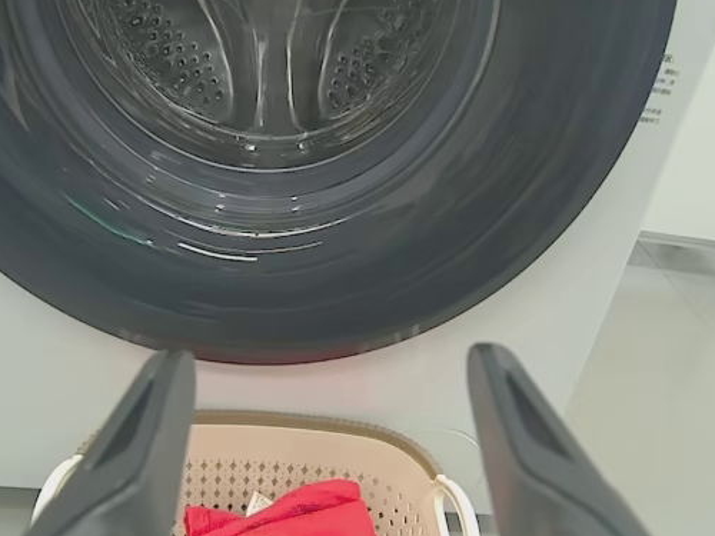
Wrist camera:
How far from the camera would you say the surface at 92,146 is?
461 mm
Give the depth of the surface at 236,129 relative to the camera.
501 mm
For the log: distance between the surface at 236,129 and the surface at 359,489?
294 mm
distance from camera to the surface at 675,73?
469 mm
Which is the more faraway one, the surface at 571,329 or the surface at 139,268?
the surface at 571,329
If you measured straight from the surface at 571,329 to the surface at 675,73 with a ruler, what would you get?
201 mm
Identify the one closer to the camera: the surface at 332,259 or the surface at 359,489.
the surface at 332,259
